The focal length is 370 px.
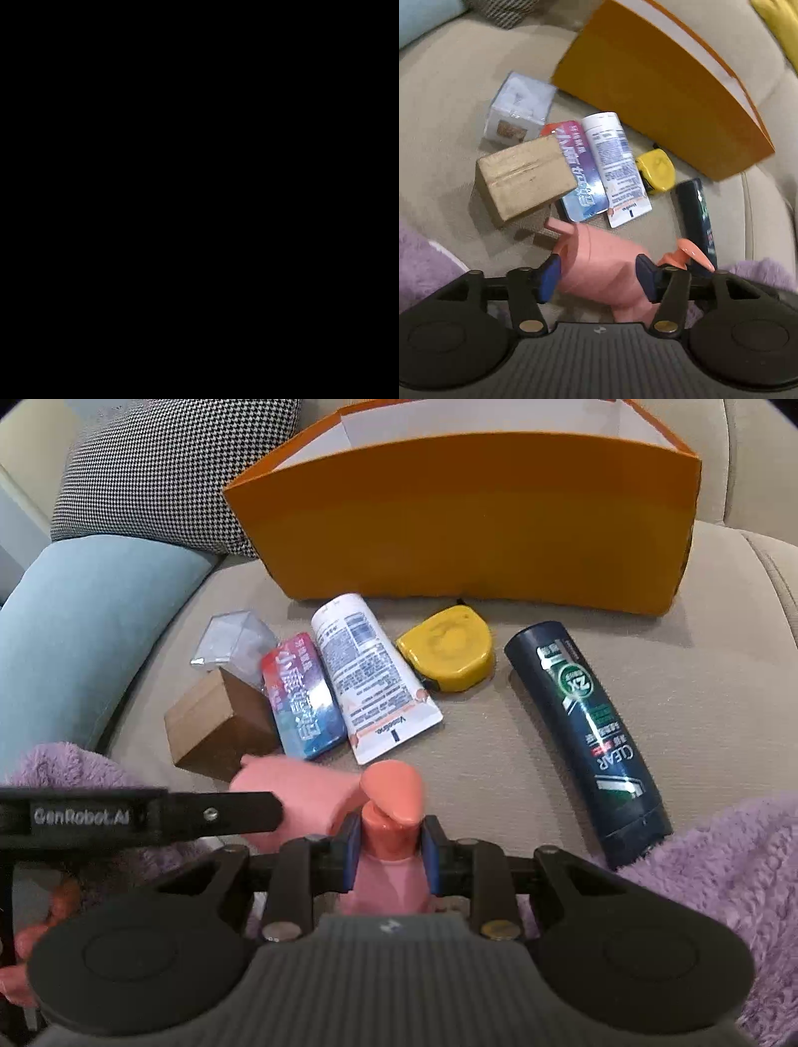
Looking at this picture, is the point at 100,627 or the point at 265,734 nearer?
the point at 265,734

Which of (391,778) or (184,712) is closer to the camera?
(391,778)

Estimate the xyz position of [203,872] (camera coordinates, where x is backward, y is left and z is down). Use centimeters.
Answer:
(-7.4, 4.3, 2.9)

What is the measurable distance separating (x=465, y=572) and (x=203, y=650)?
178mm

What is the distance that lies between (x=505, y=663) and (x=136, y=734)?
1.073 feet

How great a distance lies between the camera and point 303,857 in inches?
3.28

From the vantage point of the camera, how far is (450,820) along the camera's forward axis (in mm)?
177

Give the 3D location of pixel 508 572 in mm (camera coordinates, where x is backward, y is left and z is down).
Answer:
(-184, -66, -99)

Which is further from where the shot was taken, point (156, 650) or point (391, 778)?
point (156, 650)

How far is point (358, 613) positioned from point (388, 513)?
6.4cm

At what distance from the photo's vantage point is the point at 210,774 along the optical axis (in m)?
0.207

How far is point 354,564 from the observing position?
214 mm

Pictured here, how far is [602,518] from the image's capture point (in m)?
0.129

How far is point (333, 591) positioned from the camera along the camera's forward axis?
243 millimetres

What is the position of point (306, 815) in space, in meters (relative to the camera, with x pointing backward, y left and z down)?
(-0.143, 0.033, 0.027)

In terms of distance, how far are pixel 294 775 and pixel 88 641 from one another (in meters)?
0.322

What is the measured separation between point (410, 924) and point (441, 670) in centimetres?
14.6

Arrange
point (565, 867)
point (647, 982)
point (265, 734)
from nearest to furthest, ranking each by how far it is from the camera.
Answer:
1. point (647, 982)
2. point (565, 867)
3. point (265, 734)

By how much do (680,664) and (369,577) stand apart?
7.80 inches

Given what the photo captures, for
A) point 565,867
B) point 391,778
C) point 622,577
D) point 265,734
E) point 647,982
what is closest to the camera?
point 647,982

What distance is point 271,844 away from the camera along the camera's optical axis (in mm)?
150

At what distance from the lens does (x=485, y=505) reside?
149 mm

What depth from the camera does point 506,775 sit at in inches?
6.88
